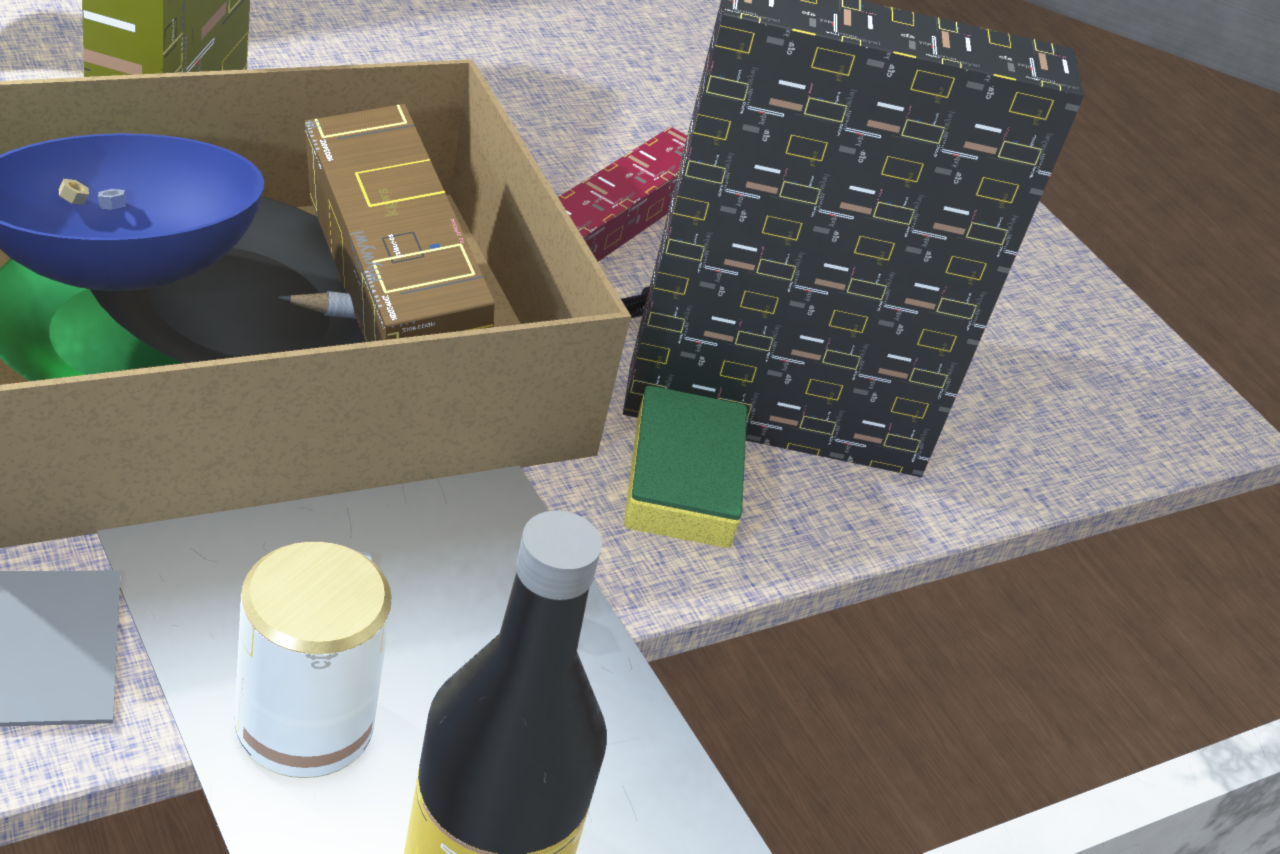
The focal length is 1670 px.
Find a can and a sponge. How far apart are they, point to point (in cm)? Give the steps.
Can: at (310, 658), depth ≈ 81.3 cm
Sponge: at (687, 467), depth ≈ 107.4 cm
Gap across the image ≈ 20.9 cm
Depth gap = 107.4 - 81.3 = 26.1 cm
Distance = sqrt(gap across the image^2 + depth gap^2) = sqrt(20.9^2 + 26.1^2) = 33.4 cm
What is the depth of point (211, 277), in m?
1.115
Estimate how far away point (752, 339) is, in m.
1.096
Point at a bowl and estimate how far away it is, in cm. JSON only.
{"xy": [154, 205], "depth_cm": 109.0}
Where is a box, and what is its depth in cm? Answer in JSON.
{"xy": [392, 228], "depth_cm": 106.4}
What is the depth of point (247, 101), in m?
1.169
